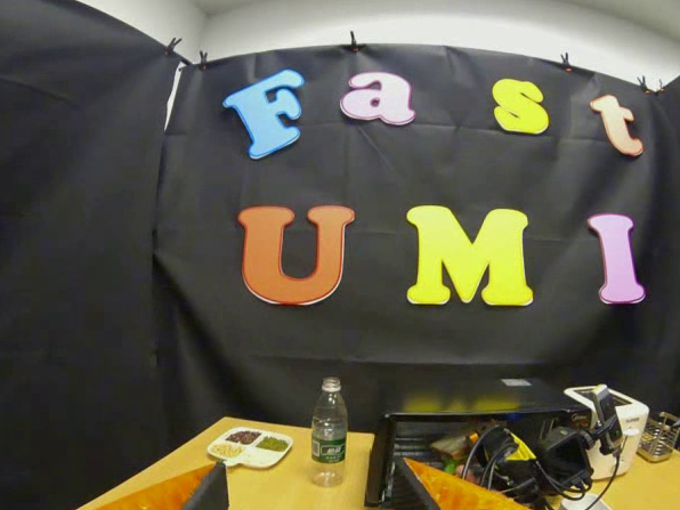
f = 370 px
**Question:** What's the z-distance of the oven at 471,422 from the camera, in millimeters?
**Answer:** 419 mm

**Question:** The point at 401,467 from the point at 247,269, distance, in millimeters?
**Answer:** 862 mm

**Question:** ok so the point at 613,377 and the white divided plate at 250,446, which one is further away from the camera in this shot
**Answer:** The point at 613,377

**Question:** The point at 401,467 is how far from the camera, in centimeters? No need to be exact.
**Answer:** 12 cm

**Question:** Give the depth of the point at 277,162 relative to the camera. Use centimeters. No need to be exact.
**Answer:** 99 cm

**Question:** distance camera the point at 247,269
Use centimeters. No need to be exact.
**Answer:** 94 cm

